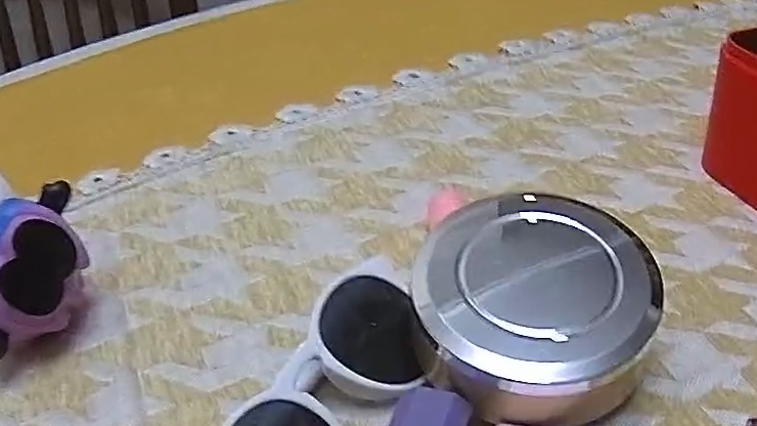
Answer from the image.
Prompt: Which side edge of the image, right or left, would the purple toy reach first if pushed sideways along the shortest route out?
Response: left

Prompt: Dragging the round silver case @ x=535, y=295 to the right in the image: toward the centre or away from the centre?
Response: away from the centre

